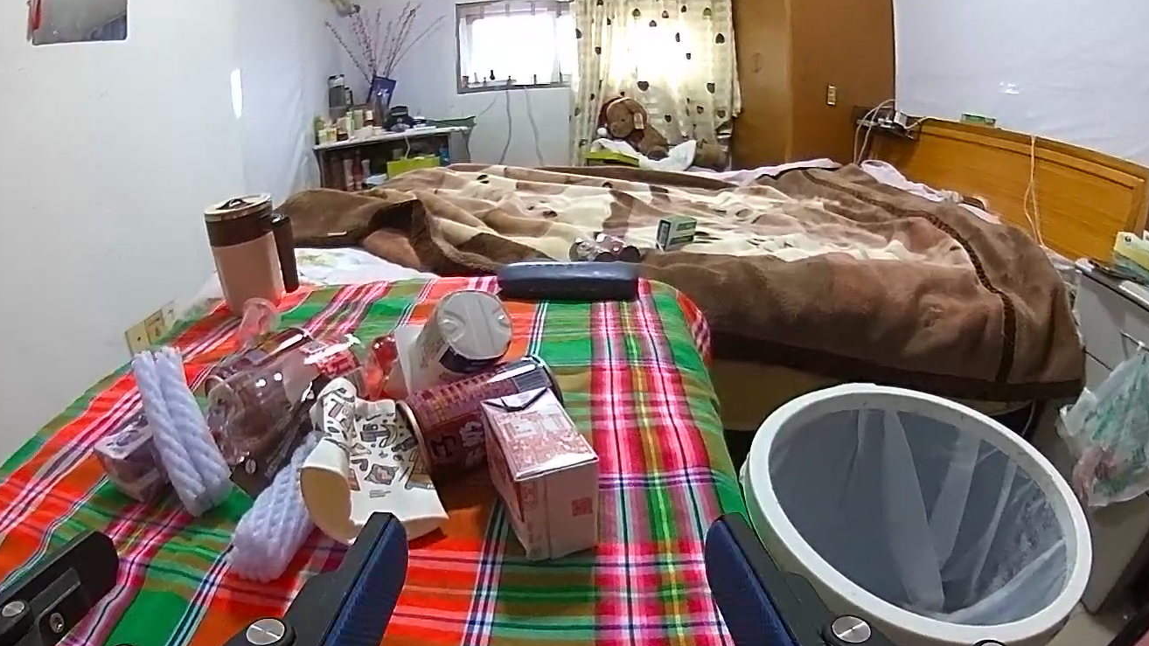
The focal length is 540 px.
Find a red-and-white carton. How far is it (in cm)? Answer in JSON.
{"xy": [542, 477], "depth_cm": 21.6}
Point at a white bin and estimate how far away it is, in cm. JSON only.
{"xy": [914, 508], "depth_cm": 35.5}
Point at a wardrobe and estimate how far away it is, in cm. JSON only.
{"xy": [813, 18], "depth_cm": 163.0}
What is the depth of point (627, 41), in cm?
236.2
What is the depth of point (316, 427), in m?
0.251
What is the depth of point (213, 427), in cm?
28.1
